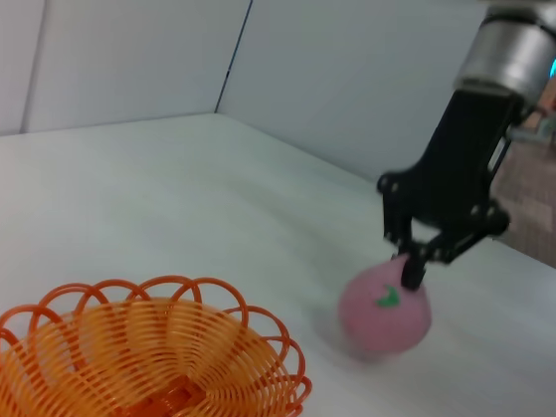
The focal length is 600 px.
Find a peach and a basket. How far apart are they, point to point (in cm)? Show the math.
Peach: at (385, 316), depth ≈ 38.5 cm
Basket: at (137, 382), depth ≈ 30.9 cm
Gap across the image ≈ 14.7 cm
Depth gap = 38.5 - 30.9 = 7.6 cm
Straight-line distance = sqrt(gap across the image^2 + depth gap^2) = sqrt(14.7^2 + 7.6^2) = 16.5 cm
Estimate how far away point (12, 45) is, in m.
0.516
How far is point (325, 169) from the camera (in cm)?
82.2
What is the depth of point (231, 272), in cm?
46.6
